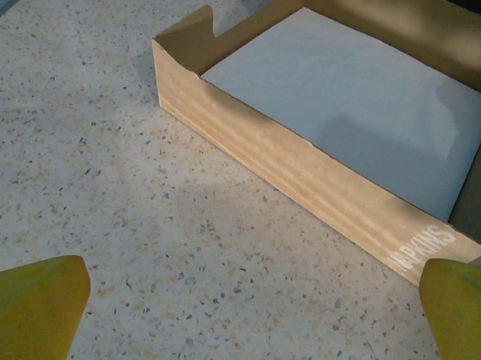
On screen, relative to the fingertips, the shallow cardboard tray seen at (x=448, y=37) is higher.
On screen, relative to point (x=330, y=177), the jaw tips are lower.
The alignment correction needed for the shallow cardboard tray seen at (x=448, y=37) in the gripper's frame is 16.1 centimeters to the right and 3.5 centimeters up.
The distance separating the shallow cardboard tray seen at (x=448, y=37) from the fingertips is 27.8 centimeters.
